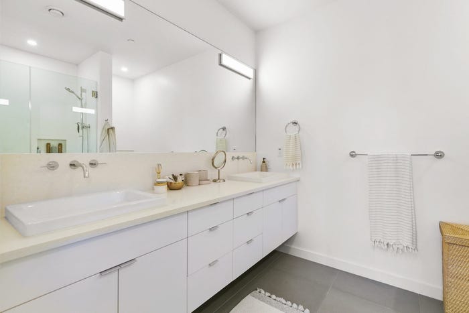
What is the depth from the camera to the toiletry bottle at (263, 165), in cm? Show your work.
Edges: (264, 157), (264, 171)
Actual span parallel to the image plane ≈ 17.1 cm
Span in the image = 171 - 157 = 14 px
Focal length ≈ 220 px
Depth = focal length · actual span / span in the image = 220 · 17.1 / 14 = 268.7 cm
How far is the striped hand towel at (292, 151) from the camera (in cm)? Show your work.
Edges: (291, 134), (294, 169)
Actual span parallel to the image plane ≈ 37.5 cm
Span in the image = √((294 - 291)² + (169 - 134)²) = 35 px
Depth = focal length · actual span / span in the image = 220 · 37.5 / 35 = 235.7 cm
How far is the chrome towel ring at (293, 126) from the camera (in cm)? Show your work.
Edges: (284, 127), (300, 127)
Actual span parallel to the image plane ≈ 18.1 cm
Span in the image = 300 - 284 = 16 px
Depth = focal length · actual span / span in the image = 220 · 18.1 / 16 = 248.9 cm
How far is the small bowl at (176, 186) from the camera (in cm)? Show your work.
Edges: (167, 185), (184, 184)
Actual span parallel to the image plane ≈ 13.0 cm
Span in the image = √((184 - 167)² + (185 - 184)²) = 17 px
Depth = focal length · actual span / span in the image = 220 · 13.0 / 17 = 168.2 cm
